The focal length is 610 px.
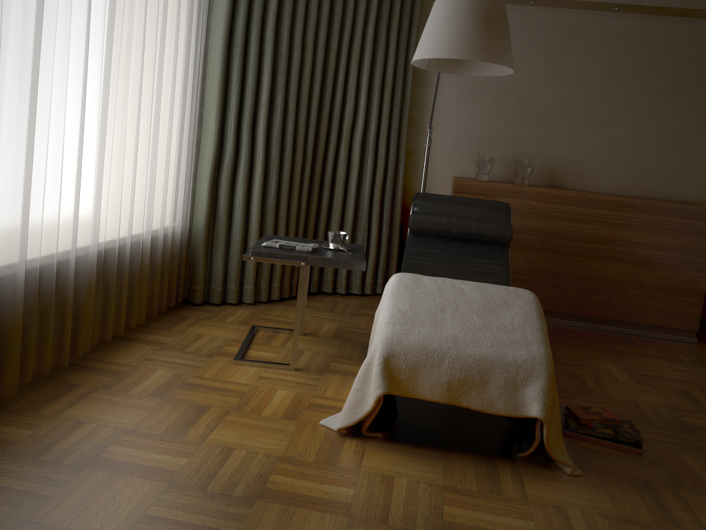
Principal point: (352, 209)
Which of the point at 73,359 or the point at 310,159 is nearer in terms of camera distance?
the point at 73,359

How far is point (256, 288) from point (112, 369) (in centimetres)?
133

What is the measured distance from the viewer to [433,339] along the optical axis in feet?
6.99

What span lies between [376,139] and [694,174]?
89.1 inches

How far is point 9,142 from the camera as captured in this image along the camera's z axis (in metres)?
1.99

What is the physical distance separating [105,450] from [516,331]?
55.8 inches

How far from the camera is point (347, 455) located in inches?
79.3

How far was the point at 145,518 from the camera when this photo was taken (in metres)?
1.57

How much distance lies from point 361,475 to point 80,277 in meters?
1.38

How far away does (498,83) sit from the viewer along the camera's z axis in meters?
4.43

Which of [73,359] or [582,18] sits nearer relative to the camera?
[73,359]

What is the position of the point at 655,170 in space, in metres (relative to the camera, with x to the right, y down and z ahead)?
(2.15, -0.28, 4.33)

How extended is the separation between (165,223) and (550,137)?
9.07 ft

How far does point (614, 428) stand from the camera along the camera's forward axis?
92.9 inches

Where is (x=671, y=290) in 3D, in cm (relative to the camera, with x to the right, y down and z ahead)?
(207, 52, 395)

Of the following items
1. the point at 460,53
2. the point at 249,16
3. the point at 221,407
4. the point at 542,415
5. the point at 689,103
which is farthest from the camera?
the point at 689,103

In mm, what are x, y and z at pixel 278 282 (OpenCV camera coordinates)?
(-466, 455, 3830)

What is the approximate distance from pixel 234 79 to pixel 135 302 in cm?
137

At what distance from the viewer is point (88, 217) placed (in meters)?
2.44

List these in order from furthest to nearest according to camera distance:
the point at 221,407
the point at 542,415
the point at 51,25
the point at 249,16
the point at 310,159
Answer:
the point at 310,159 > the point at 249,16 > the point at 221,407 > the point at 51,25 > the point at 542,415

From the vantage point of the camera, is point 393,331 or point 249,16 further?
point 249,16

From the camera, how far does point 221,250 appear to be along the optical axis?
3603mm

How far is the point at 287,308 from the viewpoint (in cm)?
375
